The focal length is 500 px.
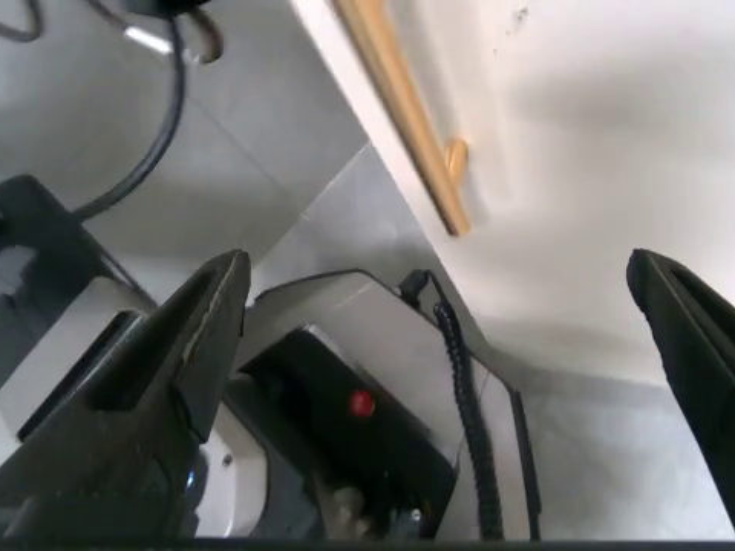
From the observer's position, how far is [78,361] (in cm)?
44.5

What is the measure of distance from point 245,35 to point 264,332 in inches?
16.39

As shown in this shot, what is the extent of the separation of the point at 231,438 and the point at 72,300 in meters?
0.202

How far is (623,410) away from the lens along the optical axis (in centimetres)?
66.4

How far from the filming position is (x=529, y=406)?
2.298 feet

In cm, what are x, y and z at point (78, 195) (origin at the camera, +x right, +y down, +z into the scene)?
(-40.0, -11.2, 72.1)

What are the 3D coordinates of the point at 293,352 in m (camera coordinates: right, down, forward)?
(-0.098, 0.104, 0.677)

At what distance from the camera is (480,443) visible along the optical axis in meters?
0.576

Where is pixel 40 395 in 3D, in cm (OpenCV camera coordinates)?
(-28.3, 10.5, 45.3)

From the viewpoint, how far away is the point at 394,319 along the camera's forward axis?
650 millimetres

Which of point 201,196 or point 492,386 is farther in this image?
point 201,196

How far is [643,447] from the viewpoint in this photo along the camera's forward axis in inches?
25.21

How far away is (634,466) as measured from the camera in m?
0.633

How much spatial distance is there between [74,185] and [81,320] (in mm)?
330

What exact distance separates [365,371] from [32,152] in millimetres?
500

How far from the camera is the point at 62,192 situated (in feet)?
2.322

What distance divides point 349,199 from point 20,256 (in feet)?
1.784

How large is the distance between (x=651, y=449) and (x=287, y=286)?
0.543 metres

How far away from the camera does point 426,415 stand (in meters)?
0.608

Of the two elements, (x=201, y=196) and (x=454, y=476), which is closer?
(x=454, y=476)

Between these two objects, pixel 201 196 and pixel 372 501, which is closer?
pixel 372 501
